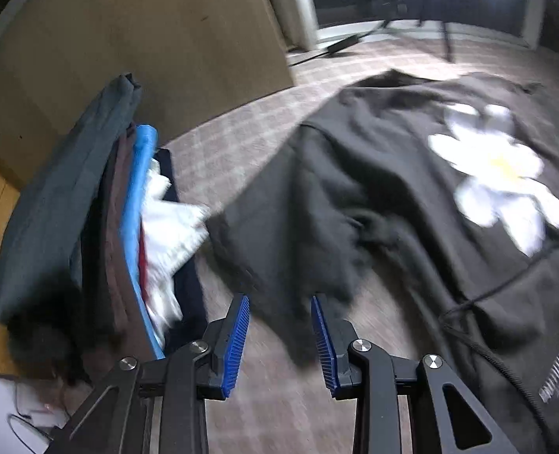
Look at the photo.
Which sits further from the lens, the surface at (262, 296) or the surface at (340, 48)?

the surface at (340, 48)

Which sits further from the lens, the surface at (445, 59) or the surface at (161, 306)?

the surface at (445, 59)

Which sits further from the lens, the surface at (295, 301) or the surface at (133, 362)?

the surface at (295, 301)

